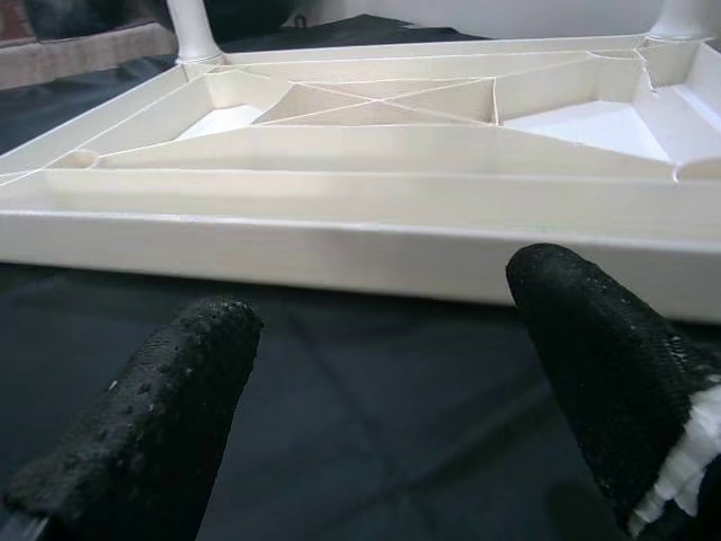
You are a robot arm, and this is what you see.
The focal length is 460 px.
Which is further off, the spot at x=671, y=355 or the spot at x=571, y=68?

spot at x=571, y=68

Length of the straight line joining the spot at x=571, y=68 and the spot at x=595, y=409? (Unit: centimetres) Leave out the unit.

31.4

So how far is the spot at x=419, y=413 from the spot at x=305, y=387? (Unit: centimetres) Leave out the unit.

4.2

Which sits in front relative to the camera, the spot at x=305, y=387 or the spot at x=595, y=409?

spot at x=595, y=409

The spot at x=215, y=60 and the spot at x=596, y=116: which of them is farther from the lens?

spot at x=215, y=60

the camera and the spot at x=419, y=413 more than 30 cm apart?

No.

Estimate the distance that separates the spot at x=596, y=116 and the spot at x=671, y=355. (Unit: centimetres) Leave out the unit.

29.7

